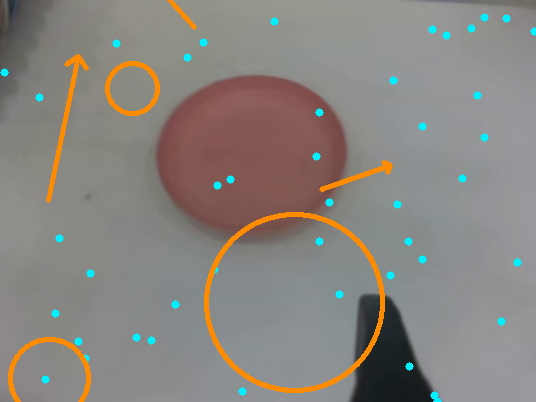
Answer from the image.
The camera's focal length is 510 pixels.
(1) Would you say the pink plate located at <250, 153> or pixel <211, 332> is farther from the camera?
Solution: the pink plate located at <250, 153>
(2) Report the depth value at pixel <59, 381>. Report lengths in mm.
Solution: roughly 456 millimetres
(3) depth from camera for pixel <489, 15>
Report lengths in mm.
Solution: roughly 655 millimetres
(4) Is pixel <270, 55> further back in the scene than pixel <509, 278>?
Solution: yes
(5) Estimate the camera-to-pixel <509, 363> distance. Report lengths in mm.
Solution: roughly 440 millimetres
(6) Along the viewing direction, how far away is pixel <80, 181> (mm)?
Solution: roughly 560 millimetres
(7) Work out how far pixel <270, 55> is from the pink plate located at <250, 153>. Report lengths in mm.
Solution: roughly 156 millimetres
